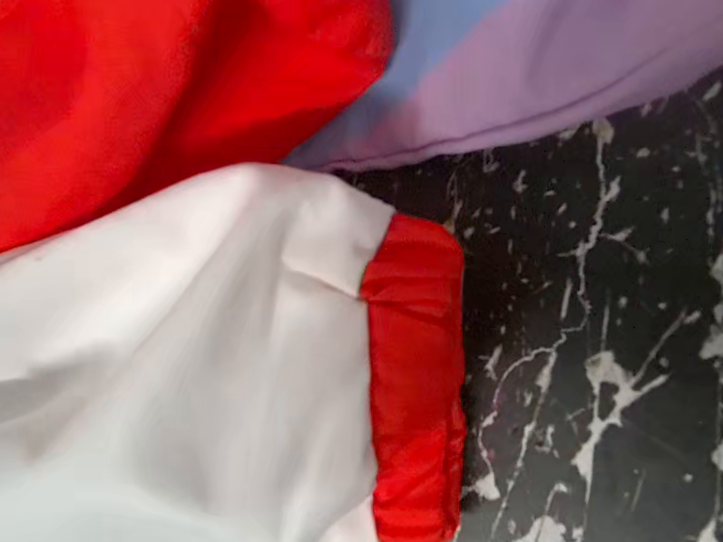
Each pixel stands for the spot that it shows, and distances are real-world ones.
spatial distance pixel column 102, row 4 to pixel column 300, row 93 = 5.2 centimetres.
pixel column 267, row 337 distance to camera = 14.5 centimetres.
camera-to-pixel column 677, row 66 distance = 12.5 centimetres.
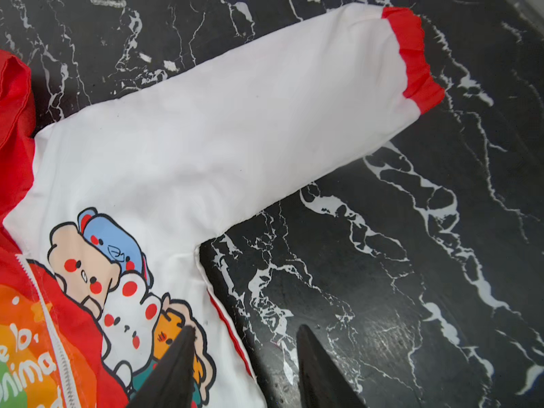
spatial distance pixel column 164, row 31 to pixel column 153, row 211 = 18.3 centimetres.
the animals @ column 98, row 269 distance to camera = 19.7 centimetres.
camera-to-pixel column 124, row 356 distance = 18.9 centimetres.
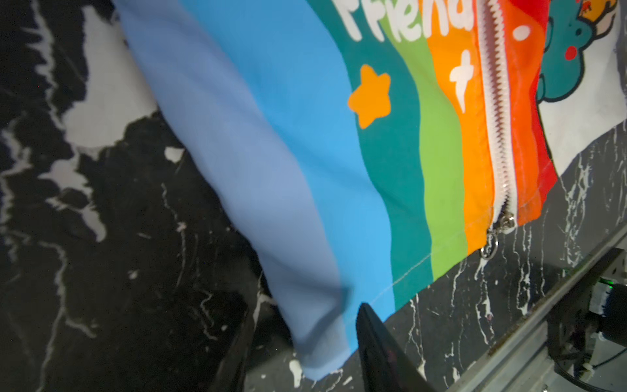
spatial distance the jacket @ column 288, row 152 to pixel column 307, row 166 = 0.9 centimetres.
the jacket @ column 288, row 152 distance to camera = 8.3 centimetres.
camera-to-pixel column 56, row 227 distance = 6.9 centimetres.
